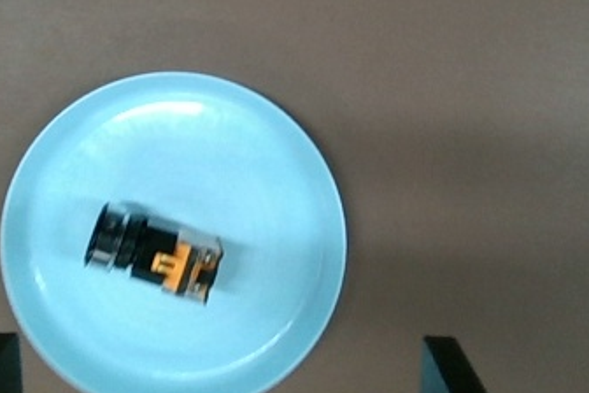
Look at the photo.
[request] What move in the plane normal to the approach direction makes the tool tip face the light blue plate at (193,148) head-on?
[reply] Left 2.8 centimetres, up 2.6 centimetres.
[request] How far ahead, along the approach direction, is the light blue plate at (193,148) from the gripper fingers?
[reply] Approximately 21.4 centimetres.
